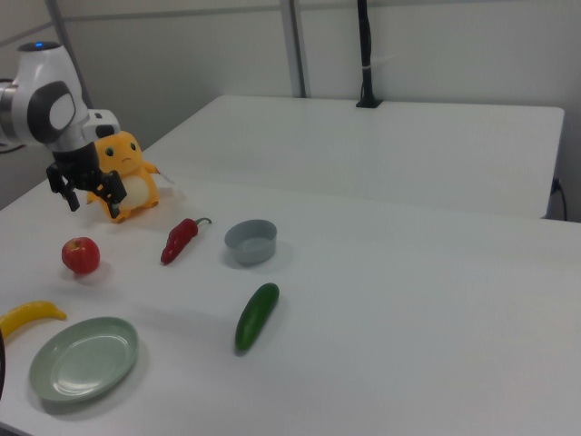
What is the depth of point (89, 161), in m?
1.015
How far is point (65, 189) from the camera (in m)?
1.074
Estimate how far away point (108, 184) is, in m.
1.038
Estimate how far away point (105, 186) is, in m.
1.070
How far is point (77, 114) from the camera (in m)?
0.956
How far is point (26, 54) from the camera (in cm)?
87.2
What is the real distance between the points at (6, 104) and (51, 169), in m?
0.240
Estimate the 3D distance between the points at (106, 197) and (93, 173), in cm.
5.3
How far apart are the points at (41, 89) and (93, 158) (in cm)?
19.5
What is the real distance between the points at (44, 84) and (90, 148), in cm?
16.9
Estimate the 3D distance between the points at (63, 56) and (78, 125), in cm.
11.9
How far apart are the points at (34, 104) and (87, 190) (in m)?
0.260
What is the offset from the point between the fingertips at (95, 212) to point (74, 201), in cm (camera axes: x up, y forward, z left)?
2.2, 0.0, 4.2
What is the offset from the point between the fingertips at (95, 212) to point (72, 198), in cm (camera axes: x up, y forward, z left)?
2.7, -0.9, 4.4
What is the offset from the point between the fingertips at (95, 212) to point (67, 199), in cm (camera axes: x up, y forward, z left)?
2.5, -1.6, 5.0
